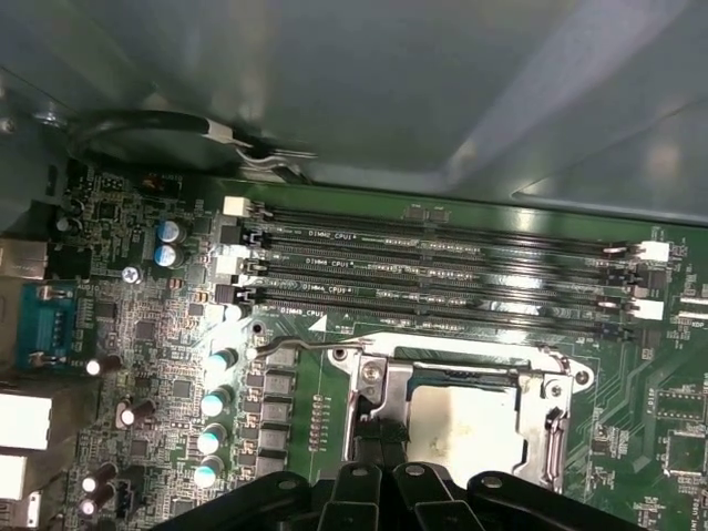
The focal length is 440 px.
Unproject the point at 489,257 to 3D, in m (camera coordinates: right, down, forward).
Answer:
(0.052, -0.003, 0.170)

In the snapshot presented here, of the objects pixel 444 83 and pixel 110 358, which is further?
pixel 110 358

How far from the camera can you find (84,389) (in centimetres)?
15.8

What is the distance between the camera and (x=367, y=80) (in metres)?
0.090

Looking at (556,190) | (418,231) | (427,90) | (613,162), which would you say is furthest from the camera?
(418,231)

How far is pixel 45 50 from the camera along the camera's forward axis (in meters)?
0.085

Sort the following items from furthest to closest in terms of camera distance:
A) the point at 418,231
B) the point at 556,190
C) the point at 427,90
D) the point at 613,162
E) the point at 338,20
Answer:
the point at 418,231 > the point at 556,190 > the point at 613,162 > the point at 427,90 > the point at 338,20

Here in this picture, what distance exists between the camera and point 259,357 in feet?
0.555

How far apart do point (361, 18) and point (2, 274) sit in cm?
14.6

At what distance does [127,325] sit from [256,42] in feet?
0.426

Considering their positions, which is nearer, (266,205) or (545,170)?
(545,170)

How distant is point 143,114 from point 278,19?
0.057m

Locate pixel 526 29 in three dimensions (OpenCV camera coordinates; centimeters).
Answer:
(2.6, -3.6, 6.6)

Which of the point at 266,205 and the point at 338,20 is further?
the point at 266,205

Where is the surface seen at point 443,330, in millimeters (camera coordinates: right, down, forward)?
(35, 25, 169)

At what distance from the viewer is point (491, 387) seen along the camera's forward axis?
0.535 ft

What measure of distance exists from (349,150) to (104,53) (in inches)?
2.78

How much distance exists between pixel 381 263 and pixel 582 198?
76mm

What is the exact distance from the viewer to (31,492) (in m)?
0.145

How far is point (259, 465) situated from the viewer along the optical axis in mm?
162

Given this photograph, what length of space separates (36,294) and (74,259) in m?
0.020

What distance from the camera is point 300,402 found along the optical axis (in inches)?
6.66

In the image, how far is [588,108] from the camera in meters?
0.084
